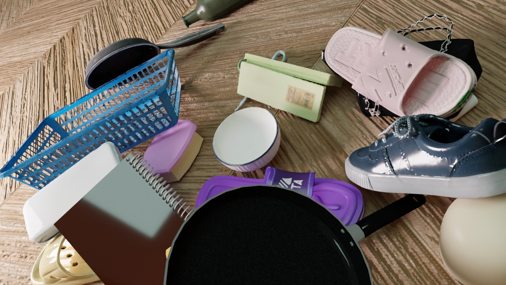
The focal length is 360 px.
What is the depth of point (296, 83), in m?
0.643
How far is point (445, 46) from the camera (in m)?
0.476
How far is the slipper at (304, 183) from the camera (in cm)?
53.6
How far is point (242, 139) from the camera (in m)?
0.591
